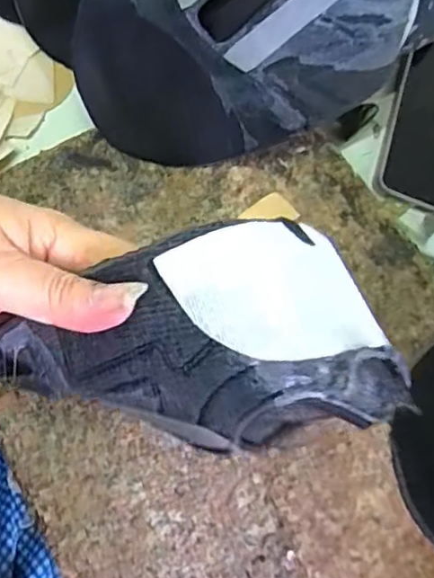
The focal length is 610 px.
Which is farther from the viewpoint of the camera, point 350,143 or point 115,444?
point 350,143

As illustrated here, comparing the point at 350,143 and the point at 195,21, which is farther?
the point at 350,143

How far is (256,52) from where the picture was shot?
1.206 feet

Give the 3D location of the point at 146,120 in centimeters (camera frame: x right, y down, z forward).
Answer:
(-4.8, -11.5, 40.1)

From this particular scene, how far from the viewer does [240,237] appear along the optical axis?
9.03 inches

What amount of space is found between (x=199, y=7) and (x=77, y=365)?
23.6cm

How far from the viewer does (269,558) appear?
0.361m

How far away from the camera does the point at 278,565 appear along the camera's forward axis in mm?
361

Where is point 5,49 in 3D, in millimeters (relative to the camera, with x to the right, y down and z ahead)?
(-164, -186, 434)

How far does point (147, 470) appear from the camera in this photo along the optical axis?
35.8 centimetres

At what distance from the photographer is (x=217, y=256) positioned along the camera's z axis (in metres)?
0.218

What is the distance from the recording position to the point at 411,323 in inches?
16.59

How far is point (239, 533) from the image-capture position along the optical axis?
1.184 ft

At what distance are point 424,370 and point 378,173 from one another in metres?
0.155

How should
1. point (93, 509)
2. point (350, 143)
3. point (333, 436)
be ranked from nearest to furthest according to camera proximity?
point (93, 509) → point (333, 436) → point (350, 143)

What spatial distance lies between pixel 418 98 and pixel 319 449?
0.344 meters

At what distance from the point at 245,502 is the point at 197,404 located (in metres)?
0.156

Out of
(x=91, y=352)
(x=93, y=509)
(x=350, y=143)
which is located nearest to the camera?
(x=91, y=352)

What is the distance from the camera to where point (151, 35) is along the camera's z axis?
36.9 cm

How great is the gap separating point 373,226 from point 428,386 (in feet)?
0.355

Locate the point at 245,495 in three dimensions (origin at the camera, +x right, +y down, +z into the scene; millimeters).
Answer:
(12, 113, 367)

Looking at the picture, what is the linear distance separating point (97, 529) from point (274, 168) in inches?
10.04
